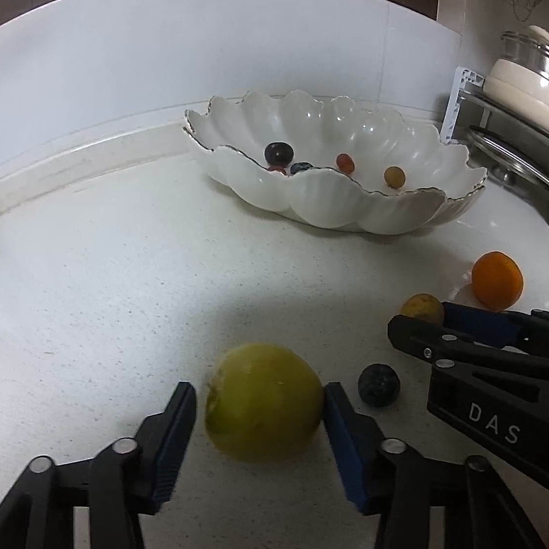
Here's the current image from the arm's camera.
Width-wise, the large green fruit at pixel (265, 398) comes in at 4.3 cm.
Seen from the camera, the large green fruit at pixel (265, 398) lies at a depth of 9.9 cm.
Between the white scalloped bowl and the dark blueberry at pixel (377, 384), the one lying at greater depth is the white scalloped bowl.
Looking through the camera, the small orange fruit at pixel (497, 280) is about 16.3 cm away.
